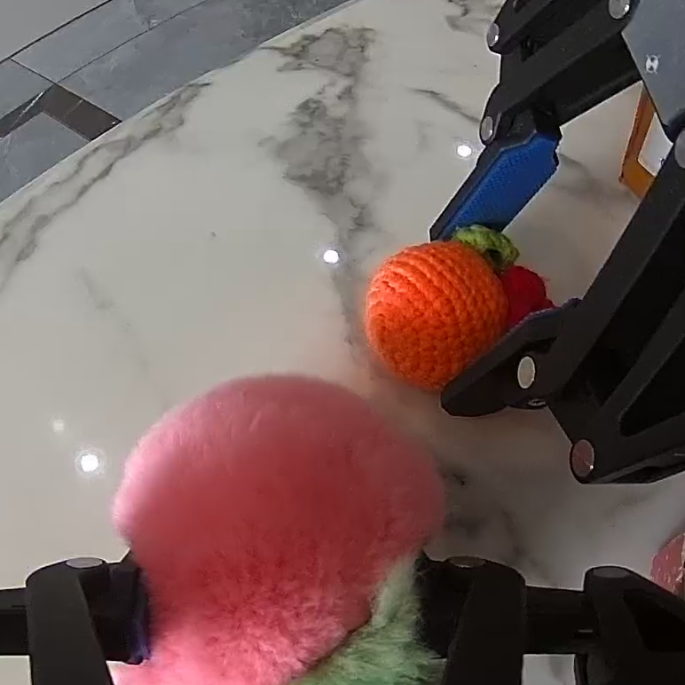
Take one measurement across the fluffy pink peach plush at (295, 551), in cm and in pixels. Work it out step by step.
Actual span: about 5.0 cm
Edges: (129, 550), (422, 552)
Span in the image = sqrt((422 - 129)^2 + (552 - 550)^2) = 293 px
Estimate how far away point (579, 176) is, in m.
0.238
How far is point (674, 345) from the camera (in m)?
0.091
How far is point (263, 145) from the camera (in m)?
0.261
